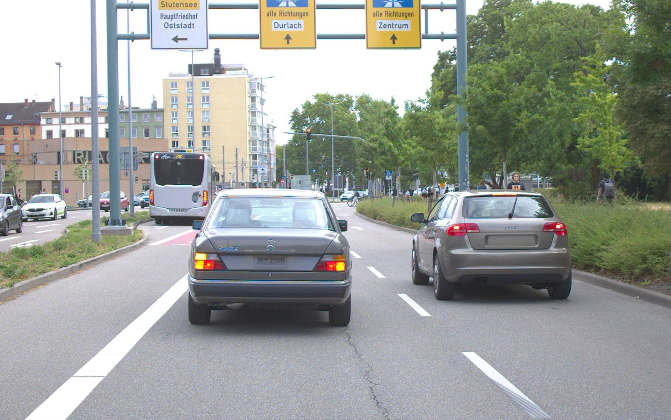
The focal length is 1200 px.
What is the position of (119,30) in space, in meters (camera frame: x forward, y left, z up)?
(35.90, 6.41, 5.20)

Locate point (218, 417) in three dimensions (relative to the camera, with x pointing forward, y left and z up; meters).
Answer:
(7.70, 0.74, -1.35)

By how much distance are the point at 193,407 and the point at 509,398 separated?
224 cm

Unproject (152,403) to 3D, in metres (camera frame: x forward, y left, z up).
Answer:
(8.24, 1.24, -1.35)

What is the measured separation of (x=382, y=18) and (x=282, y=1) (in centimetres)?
308

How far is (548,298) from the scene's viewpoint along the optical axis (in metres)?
16.0

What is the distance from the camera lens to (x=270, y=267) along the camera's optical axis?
11.3 metres

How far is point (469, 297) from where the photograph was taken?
15.2 m

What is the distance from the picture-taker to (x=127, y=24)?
118ft

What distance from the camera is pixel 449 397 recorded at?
27.9 ft

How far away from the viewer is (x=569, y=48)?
6613 cm

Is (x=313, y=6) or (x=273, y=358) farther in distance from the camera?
(x=313, y=6)

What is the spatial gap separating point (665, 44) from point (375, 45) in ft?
67.5

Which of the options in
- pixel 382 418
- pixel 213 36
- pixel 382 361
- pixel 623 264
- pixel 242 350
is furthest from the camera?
pixel 213 36

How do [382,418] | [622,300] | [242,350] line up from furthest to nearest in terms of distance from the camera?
[622,300] > [242,350] > [382,418]

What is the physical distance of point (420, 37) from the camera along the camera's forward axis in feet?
121

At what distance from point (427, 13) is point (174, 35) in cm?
775

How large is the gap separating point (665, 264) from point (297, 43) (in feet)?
70.7

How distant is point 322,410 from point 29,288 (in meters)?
8.46

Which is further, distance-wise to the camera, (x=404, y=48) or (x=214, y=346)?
(x=404, y=48)

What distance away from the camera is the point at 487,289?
1513 cm

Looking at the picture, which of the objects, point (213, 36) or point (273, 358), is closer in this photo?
point (273, 358)

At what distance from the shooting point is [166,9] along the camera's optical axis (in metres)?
36.0
